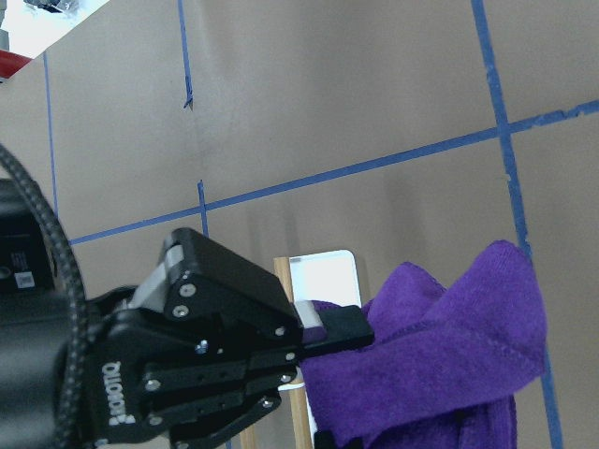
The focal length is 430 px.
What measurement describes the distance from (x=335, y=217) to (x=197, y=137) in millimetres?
260

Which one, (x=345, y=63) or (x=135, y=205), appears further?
(x=135, y=205)

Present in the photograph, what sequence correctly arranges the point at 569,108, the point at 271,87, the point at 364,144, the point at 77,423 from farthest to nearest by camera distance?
the point at 271,87 > the point at 364,144 > the point at 569,108 > the point at 77,423

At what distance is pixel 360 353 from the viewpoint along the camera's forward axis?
18.3 cm

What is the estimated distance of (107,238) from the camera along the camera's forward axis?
769mm

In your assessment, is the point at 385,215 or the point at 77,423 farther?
the point at 385,215

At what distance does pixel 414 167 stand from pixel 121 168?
1.698ft

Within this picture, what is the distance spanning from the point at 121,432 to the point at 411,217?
350 millimetres

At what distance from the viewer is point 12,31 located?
1072mm

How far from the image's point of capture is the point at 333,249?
0.51m

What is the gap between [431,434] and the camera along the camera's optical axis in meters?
0.16

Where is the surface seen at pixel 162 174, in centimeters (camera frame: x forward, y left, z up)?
(68.1, 21.8, 7.7)

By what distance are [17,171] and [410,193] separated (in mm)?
372

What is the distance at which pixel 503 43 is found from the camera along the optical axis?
0.40 meters

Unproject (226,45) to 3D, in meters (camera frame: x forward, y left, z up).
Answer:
(0.601, 0.104, 0.247)

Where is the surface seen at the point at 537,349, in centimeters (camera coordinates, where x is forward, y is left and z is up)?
(17.4, -9.5, -5.1)

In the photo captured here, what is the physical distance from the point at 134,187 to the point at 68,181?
211 millimetres

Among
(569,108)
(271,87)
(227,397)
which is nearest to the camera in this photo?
(227,397)

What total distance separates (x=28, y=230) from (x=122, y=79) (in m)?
0.62

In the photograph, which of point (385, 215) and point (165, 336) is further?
point (385, 215)

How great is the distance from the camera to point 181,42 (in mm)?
654

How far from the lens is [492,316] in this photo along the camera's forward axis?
0.18 meters

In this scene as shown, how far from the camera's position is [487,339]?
173mm
